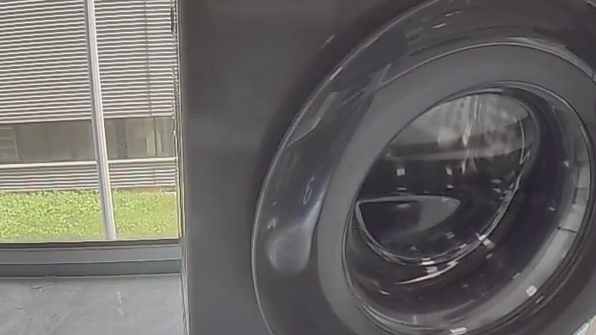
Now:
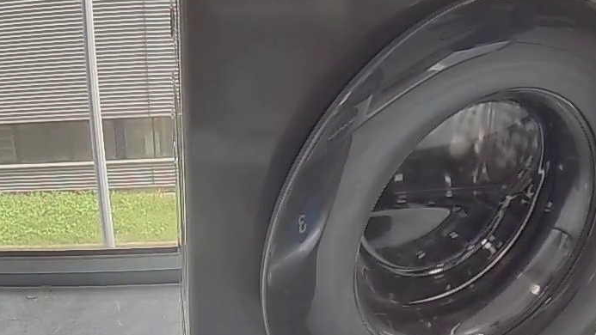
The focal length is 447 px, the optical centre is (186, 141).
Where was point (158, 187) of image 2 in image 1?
[160, 187]
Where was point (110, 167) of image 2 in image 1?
[112, 167]
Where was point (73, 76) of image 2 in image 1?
[73, 76]
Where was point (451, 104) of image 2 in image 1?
[436, 96]
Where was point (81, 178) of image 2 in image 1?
[83, 178]
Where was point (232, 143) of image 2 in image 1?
[227, 129]
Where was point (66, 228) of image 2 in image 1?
[70, 220]
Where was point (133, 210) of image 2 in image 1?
[135, 210]
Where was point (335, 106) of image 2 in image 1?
[324, 98]
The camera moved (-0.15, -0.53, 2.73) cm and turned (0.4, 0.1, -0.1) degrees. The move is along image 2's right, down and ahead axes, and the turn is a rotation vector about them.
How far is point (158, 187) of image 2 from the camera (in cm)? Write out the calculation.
Match in image 1: (160, 187)
Lens distortion: small
With the camera's turn undone = (160, 187) rotated by (-0.4, -0.1, 0.1) degrees = (159, 190)
Disparity in y = 190 − 187 = 3 px, too small to triangulate
Depth ≈ 107.6 cm
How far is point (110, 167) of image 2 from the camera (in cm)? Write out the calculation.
Match in image 1: (112, 167)
Lens distortion: small
With the camera's turn undone = (112, 167) rotated by (-0.4, -0.1, 0.1) degrees = (111, 170)
Disparity in y = 170 − 167 = 3 px, too small to triangulate
Depth ≈ 105.5 cm
